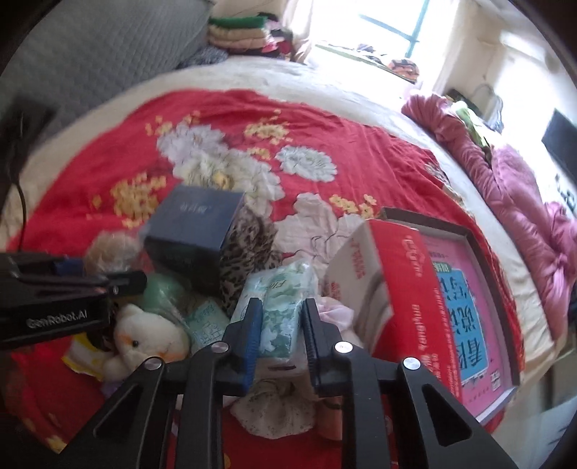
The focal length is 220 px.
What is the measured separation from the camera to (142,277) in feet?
0.447

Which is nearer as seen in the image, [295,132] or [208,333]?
[208,333]

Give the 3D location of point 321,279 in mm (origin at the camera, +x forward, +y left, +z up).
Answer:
(221, -38, -33)

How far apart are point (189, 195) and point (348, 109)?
2.302ft

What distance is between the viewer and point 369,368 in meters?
0.066

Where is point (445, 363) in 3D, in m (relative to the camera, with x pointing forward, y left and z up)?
(0.105, -0.108, -0.078)

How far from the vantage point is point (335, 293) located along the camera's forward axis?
189mm

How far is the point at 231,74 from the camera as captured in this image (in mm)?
711

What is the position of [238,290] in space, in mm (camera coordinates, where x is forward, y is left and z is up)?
(163, 34, -33)

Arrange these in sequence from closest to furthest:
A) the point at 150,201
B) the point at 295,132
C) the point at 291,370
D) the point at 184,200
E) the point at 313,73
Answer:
1. the point at 291,370
2. the point at 184,200
3. the point at 150,201
4. the point at 295,132
5. the point at 313,73

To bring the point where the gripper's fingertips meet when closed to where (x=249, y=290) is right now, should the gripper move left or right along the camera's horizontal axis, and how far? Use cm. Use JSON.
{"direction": "left", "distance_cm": 2.5}

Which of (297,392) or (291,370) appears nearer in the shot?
(291,370)

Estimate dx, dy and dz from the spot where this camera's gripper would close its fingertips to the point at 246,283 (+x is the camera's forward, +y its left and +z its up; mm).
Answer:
(26, 28, 11)

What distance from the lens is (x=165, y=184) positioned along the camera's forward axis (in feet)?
0.877

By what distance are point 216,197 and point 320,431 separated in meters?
0.212

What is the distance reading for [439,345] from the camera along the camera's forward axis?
113mm

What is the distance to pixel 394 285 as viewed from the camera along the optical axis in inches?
5.23

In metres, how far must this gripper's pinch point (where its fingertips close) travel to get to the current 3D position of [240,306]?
0.031

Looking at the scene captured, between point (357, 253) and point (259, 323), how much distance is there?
9.5 centimetres

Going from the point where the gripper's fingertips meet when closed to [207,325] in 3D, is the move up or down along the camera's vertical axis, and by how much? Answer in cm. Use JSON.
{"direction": "down", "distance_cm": 2.1}

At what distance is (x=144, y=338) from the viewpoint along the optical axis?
0.378 ft

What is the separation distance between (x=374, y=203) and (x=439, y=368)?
272mm

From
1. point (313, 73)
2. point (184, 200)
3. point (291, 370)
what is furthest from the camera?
point (313, 73)

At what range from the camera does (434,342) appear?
0.369 ft

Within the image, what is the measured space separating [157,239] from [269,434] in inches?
6.57

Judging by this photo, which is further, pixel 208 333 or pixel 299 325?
pixel 208 333

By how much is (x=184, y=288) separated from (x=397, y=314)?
6.29 inches
